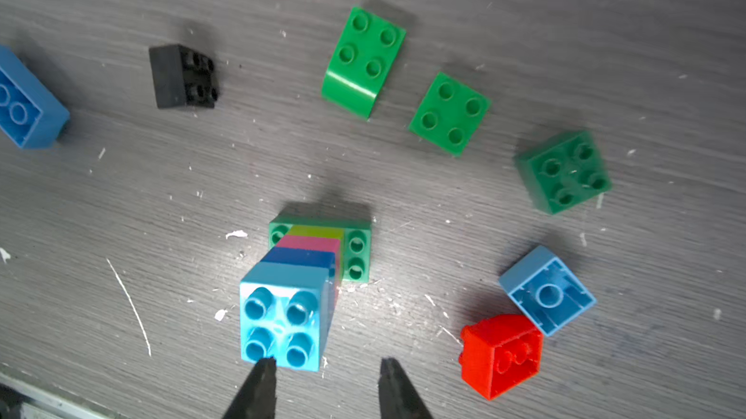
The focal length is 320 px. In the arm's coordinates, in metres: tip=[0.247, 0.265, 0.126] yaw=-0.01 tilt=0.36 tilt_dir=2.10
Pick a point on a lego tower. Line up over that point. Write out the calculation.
Lego tower: pixel (284, 317)
Going straight down, the gripper lands at: (367, 255)
Offset right in the image ≈ -0.023 m
Offset up in the image ≈ 0.003 m
Image right, in the arm's axes = (cos(yaw), sin(yaw)) = (cos(-0.01), sin(-0.01)) = (1.000, -0.010)
Image up, in the arm's axes = (-sin(yaw), cos(yaw)) = (0.010, 1.000)
Move = offset right × image right + offset up × image up = -0.023 × (1.000, -0.010) + 0.003 × (0.010, 1.000) = (-0.023, 0.003) m
Target = tip + move = (0.247, 0.265) + (-0.023, 0.003) = (0.224, 0.268) m
Length of the move = √((-0.023)² + 0.003²) = 0.023 m
Already lined up (within 0.02 m)? 0.023 ≥ 0.02, so no
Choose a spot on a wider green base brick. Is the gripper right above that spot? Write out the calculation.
Wider green base brick: pixel (358, 251)
Going straight down, the gripper lands at: (367, 255)
Offset right in the image ≈ -0.005 m
Offset up in the image ≈ 0.003 m
Image right, in the arm's axes = (cos(yaw), sin(yaw)) = (cos(-0.01), sin(-0.01)) = (1.000, -0.010)
Image up, in the arm's axes = (-sin(yaw), cos(yaw)) = (0.010, 1.000)
Move = offset right × image right + offset up × image up = -0.005 × (1.000, -0.010) + 0.003 × (0.010, 1.000) = (-0.005, 0.003) m
Target = tip + move = (0.247, 0.265) + (-0.005, 0.003) = (0.242, 0.268) m
Length of the move = √((-0.005)² + 0.003²) = 0.006 m
Lined up (within 0.02 m)? 0.006 < 0.02, so yes
